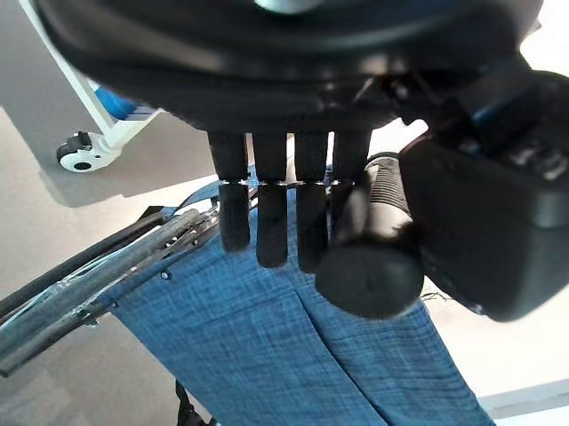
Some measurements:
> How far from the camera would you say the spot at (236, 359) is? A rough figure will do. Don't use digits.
Three hundred thirty-two millimetres.
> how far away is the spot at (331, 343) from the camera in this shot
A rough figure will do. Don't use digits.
Two hundred seventy-two millimetres.
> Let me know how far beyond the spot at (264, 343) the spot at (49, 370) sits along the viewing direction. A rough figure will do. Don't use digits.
Two hundred thirty-three millimetres.
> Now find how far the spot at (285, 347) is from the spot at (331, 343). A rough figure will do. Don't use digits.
Fifty-one millimetres.
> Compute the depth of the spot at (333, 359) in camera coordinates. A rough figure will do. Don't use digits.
Two hundred seventy-six millimetres.
